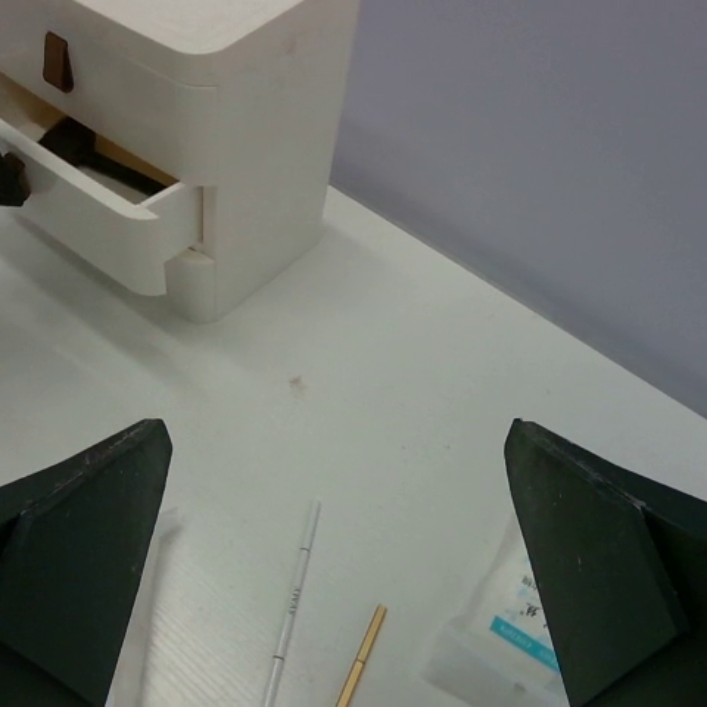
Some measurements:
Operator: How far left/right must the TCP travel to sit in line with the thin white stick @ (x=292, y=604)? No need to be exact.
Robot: left 3 centimetres
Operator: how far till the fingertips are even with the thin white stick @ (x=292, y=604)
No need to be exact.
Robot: 5 centimetres
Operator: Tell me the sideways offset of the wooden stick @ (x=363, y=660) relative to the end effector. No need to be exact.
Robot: right 2 centimetres
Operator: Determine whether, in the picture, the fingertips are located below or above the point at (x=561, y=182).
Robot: below
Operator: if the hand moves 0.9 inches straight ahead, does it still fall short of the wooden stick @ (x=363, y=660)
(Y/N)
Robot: N
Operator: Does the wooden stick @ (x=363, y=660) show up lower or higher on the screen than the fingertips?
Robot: lower
